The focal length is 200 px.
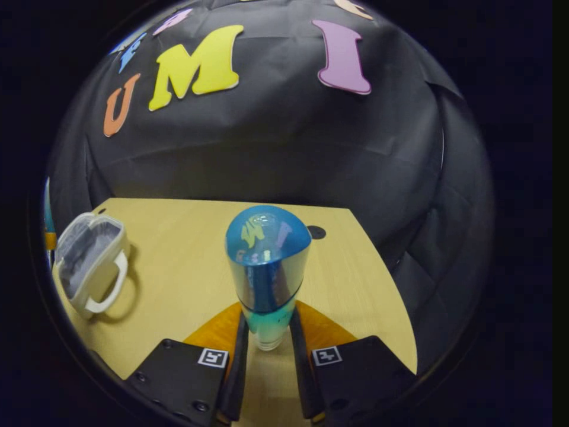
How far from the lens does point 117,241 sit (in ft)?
0.826

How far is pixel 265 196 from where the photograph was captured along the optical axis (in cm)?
65.2

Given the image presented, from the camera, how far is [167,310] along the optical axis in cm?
21.8

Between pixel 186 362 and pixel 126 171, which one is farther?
pixel 126 171

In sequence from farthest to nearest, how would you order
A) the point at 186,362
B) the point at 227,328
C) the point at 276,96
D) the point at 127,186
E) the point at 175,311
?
the point at 127,186 → the point at 276,96 → the point at 175,311 → the point at 227,328 → the point at 186,362

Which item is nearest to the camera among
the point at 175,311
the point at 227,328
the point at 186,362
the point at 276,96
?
the point at 186,362

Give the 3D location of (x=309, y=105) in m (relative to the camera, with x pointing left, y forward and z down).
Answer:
(-0.077, 0.471, -0.349)

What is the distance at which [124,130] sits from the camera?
503 millimetres

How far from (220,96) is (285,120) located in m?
0.211

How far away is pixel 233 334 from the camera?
0.085m

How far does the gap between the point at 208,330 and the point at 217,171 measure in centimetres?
59.9

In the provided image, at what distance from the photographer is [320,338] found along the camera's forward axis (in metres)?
0.083

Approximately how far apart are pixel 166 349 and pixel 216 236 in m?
0.376

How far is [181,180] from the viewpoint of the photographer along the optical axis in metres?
0.626

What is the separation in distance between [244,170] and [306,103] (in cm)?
30.7

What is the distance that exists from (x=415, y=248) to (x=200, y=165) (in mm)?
962

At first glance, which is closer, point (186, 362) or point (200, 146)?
point (186, 362)

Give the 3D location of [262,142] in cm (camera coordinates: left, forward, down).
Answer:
(6.2, 55.2, -24.5)

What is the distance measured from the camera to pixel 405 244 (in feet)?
2.527

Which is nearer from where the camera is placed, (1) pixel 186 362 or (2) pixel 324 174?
(1) pixel 186 362

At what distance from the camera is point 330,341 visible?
0.079 meters

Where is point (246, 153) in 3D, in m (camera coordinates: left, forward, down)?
(0.114, 0.572, -0.215)

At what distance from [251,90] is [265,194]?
38.7 centimetres
